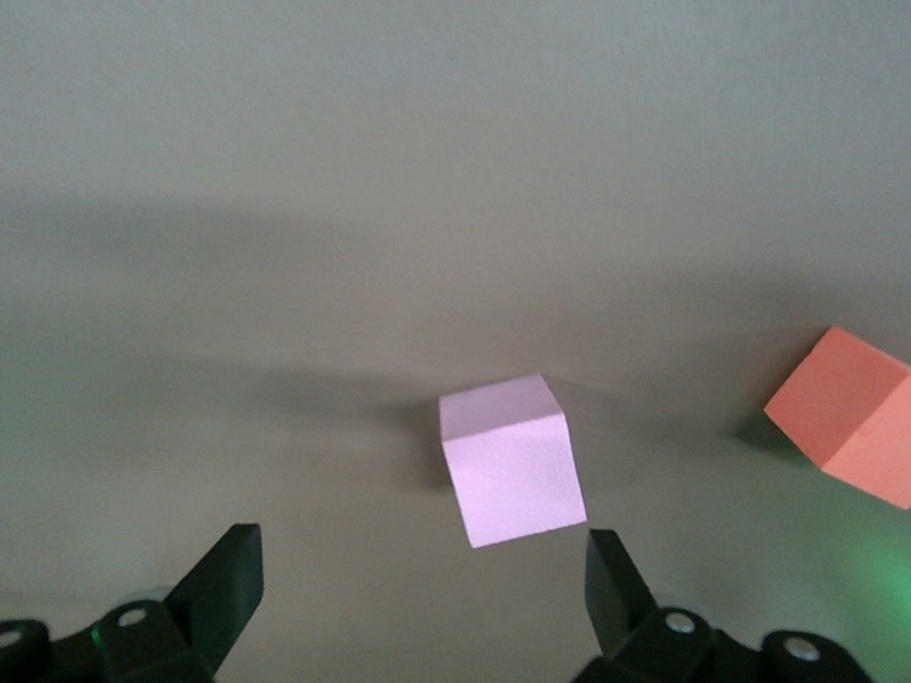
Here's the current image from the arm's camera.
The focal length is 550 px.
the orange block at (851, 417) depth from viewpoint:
272 millimeters
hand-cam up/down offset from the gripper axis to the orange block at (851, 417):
18 millimeters up
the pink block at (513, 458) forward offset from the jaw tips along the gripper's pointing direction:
92 millimeters
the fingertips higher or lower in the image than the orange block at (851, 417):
lower
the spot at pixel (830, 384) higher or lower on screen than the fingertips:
higher
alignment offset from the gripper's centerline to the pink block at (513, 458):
35 millimeters to the right, 3 millimeters up
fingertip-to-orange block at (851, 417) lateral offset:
205 millimeters to the right
